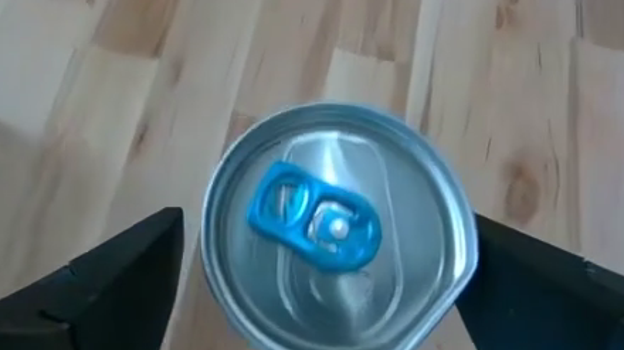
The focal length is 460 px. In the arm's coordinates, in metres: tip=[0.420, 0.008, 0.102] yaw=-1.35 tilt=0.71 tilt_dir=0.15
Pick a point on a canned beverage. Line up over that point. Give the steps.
Canned beverage: at (341, 243)
Going straight down, the gripper lands at: (315, 228)
Offset right in the picture ≈ 0.002 m
Offset up in the picture ≈ -0.007 m
Picture right, in the arm's axes = (cos(yaw), sin(yaw)) = (cos(-1.35), sin(-1.35)) = (0.219, -0.976)
Picture up, in the arm's axes = (-sin(yaw), cos(yaw)) = (0.976, 0.219)
Move = offset right × picture right + offset up × picture up = 0.002 × (0.219, -0.976) + (-0.007) × (0.976, 0.219) = (-0.006, -0.003) m
New position = tip + move = (0.420, 0.008) + (-0.006, -0.003) = (0.414, 0.005) m
Distance to move = √((-0.006)² + (-0.003)²) = 0.007 m
Lined up to begin with (within 0.02 m)? 0.007 < 0.02, so yes
